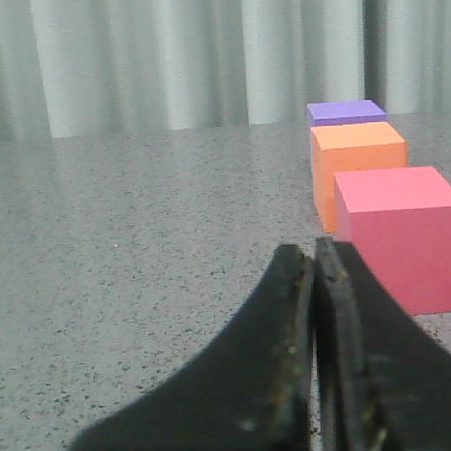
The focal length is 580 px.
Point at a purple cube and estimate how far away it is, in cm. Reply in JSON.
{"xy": [347, 110], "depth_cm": 49.6}
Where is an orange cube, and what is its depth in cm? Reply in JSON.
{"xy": [367, 145], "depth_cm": 38.8}
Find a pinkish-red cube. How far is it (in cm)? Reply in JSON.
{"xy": [401, 216], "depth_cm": 28.7}
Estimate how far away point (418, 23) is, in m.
0.715
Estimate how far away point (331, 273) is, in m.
0.104
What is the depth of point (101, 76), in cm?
69.9
